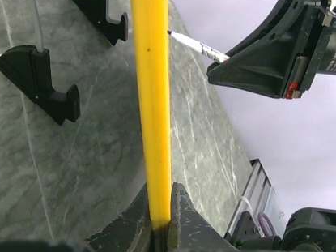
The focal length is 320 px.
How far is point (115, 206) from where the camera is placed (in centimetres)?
29.9

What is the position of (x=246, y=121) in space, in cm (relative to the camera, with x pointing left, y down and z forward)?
(-16.9, -1.0, 67.9)

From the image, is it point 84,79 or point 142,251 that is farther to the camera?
point 84,79

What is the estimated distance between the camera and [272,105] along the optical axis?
25.39 inches

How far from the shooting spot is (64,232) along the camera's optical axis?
24.5 cm

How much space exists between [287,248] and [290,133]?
0.32 meters

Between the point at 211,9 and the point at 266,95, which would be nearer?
the point at 266,95

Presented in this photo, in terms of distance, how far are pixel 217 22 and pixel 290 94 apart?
0.35 m

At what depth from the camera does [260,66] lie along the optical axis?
0.33 m

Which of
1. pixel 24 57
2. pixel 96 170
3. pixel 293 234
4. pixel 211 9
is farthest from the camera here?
pixel 211 9

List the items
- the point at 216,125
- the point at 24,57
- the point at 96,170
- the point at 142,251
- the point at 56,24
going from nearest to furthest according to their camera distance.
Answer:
the point at 142,251, the point at 24,57, the point at 96,170, the point at 56,24, the point at 216,125

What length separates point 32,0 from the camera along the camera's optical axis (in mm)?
306

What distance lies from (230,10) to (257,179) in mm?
341

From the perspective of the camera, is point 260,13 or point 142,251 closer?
point 142,251

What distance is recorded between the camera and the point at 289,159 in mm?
675

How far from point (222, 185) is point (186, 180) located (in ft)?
0.36

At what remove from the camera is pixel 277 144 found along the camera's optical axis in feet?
2.21

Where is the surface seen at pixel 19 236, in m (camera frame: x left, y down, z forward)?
(0.102, 0.076, 0.216)

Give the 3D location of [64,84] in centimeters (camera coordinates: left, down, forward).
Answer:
(9.8, -3.8, 30.7)

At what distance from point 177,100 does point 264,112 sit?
9.97 inches

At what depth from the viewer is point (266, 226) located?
1.895ft

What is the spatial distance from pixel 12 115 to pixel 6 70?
0.04 metres

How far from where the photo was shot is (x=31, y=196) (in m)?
0.23
